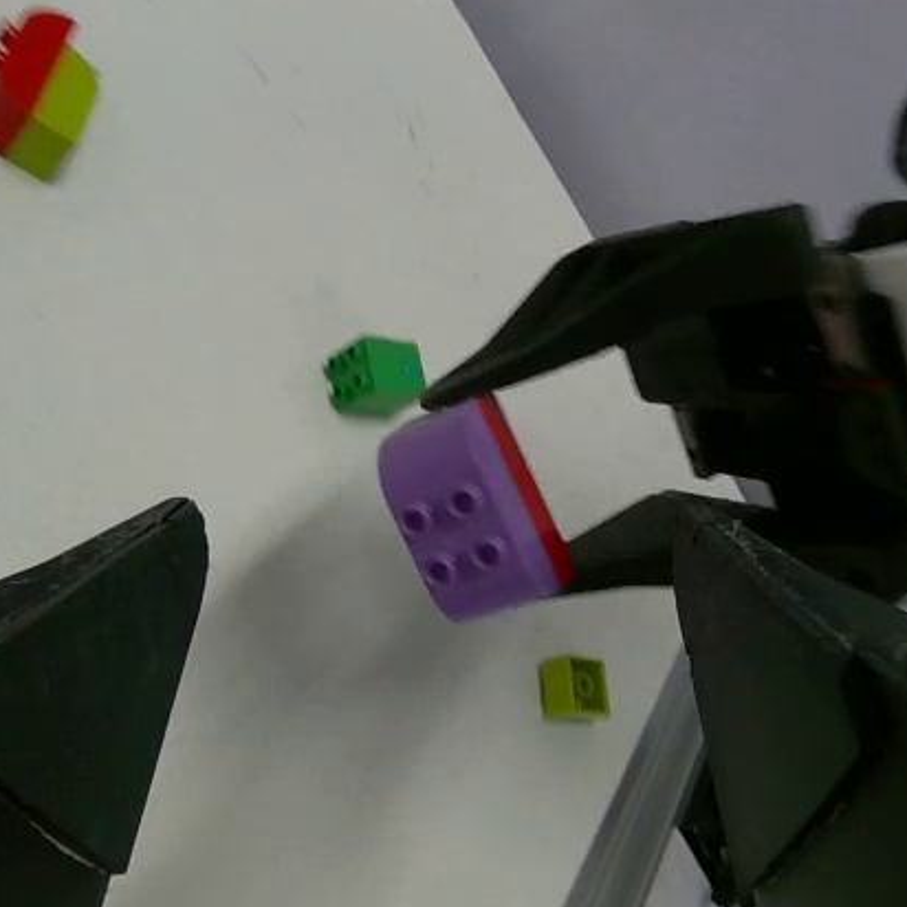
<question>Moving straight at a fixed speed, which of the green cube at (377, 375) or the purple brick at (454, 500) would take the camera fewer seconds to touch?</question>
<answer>the purple brick</answer>
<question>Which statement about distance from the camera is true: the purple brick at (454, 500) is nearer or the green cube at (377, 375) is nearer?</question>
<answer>the purple brick is nearer</answer>
